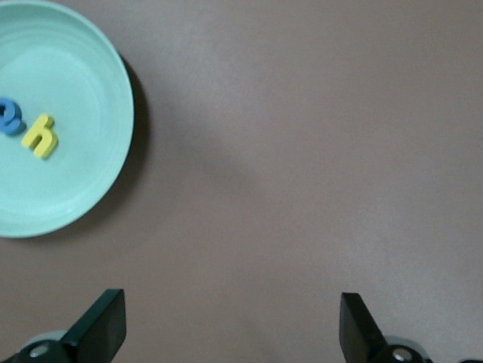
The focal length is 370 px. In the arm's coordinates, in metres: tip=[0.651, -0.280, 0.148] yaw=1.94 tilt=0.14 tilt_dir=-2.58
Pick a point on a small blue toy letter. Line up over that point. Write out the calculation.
Small blue toy letter: pixel (5, 111)
Going straight down, the gripper lands at: (250, 252)
Offset right in the image ≈ -0.219 m
Offset up in the image ≈ 0.129 m
Image right, in the arm's axes = (cos(yaw), sin(yaw)) = (cos(1.94), sin(1.94)) = (-0.361, 0.933)
Image up, in the arm's axes = (-sin(yaw), cos(yaw)) = (-0.933, -0.361)
Move = offset right × image right + offset up × image up = -0.219 × (-0.361, 0.933) + 0.129 × (-0.933, -0.361) = (-0.041, -0.251) m
Goal = tip + move = (0.651, -0.280) + (-0.041, -0.251) = (0.610, -0.531) m
Length of the move = √((-0.041)² + (-0.251)²) = 0.254 m
Already lined up (within 0.02 m)? 0.254 ≥ 0.02, so no
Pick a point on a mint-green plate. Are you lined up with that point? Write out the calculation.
Mint-green plate: pixel (32, 52)
Going straight down, the gripper lands at: (250, 252)
Offset right in the image ≈ -0.193 m
Offset up in the image ≈ 0.182 m
Image right, in the arm's axes = (cos(yaw), sin(yaw)) = (cos(1.94), sin(1.94)) = (-0.361, 0.933)
Image up, in the arm's axes = (-sin(yaw), cos(yaw)) = (-0.933, -0.361)
Move = offset right × image right + offset up × image up = -0.193 × (-0.361, 0.933) + 0.182 × (-0.933, -0.361) = (-0.100, -0.246) m
Goal = tip + move = (0.651, -0.280) + (-0.100, -0.246) = (0.551, -0.526) m
Length of the move = √((-0.100)² + (-0.246)²) = 0.266 m
Lined up (within 0.02 m)? 0.266 ≥ 0.02, so no
